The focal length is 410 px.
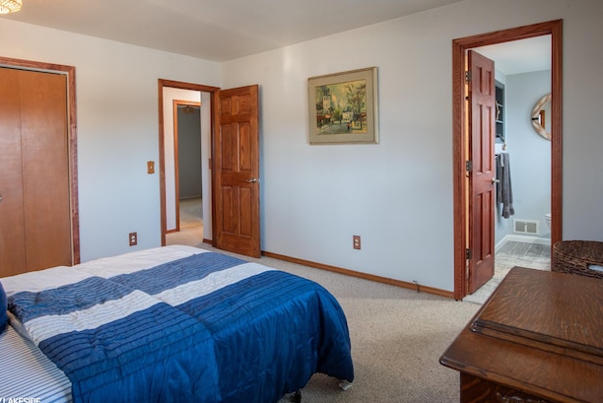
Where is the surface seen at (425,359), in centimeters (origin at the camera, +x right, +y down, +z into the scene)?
(73, 93, 241)

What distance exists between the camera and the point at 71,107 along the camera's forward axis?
149 inches

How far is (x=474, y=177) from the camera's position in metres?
3.40

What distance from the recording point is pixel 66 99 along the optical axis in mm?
3779

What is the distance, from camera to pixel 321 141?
4.13 m

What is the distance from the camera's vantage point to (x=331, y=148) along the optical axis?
161 inches

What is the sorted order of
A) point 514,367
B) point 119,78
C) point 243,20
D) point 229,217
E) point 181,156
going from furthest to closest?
point 181,156 > point 229,217 > point 119,78 > point 243,20 > point 514,367

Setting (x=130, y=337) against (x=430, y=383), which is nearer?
(x=130, y=337)

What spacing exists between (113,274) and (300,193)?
2570 mm

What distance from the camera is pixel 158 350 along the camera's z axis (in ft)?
4.36

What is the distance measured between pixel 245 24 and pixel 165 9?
27.6 inches

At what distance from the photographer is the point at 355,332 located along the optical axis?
2.77 m

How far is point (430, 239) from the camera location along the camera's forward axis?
349cm

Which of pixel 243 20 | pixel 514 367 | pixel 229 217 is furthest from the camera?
pixel 229 217

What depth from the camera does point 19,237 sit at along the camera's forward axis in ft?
11.7

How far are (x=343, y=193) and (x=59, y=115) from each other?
2751mm

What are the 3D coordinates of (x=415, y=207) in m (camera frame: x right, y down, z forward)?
(0.98, 0.05, 3.54)

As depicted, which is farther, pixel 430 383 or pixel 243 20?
pixel 243 20

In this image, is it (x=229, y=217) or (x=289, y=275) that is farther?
(x=229, y=217)

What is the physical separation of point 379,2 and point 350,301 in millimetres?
2348

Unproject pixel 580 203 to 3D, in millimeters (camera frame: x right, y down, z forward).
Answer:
(1866, 13, 2755)

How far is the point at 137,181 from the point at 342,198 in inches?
85.0

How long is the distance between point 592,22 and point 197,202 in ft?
28.3
